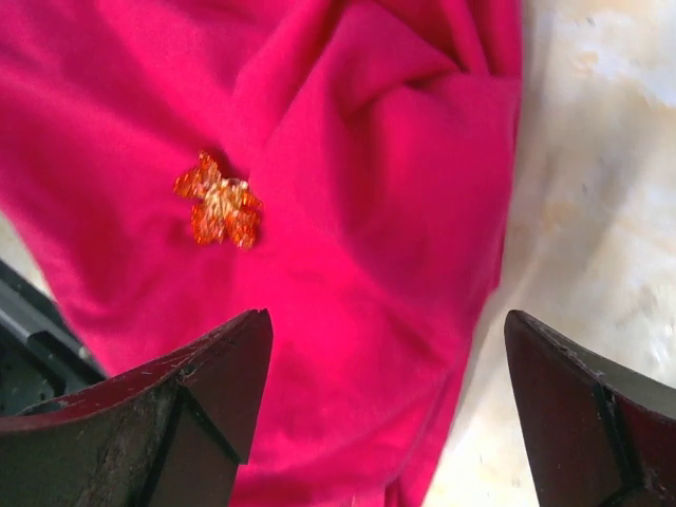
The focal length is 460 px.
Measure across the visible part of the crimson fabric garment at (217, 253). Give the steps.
Physical size ≈ 19.9 cm
Edge pixels: (34, 253), (500, 253)
Apparent size = 500 − 34 = 466 px
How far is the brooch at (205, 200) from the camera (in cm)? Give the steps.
Physical size ≈ 4.6 cm
Edge pixels: (176, 179), (255, 237)
Apparent size = √((255 − 176)² + (237 − 179)²) = 98 px
Depth = focal length × physical size / apparent size = 460 × 4.6 / 98 = 21.6 cm
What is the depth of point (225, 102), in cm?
18.5
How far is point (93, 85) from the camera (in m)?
0.20
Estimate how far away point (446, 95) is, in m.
0.17
